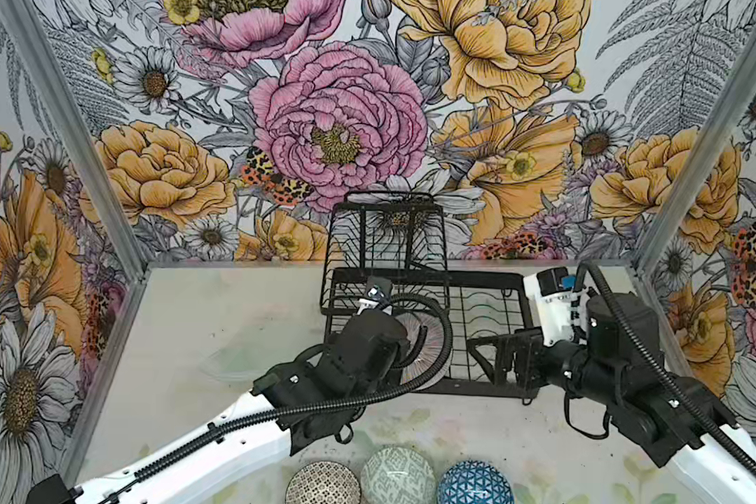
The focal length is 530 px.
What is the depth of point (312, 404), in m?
0.518
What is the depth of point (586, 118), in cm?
100.5
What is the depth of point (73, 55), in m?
0.906
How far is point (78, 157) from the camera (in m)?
1.016
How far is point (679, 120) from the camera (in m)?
1.012
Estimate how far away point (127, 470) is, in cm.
45.2
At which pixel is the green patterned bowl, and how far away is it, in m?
(398, 483), 0.880 m
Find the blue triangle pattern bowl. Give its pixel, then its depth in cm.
(475, 500), 85.6 cm
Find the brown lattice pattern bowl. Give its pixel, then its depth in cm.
(323, 497), 87.9 cm
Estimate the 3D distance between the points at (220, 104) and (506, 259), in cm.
73.0
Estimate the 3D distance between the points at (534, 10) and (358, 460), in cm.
80.6
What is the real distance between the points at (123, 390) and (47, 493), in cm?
63.9
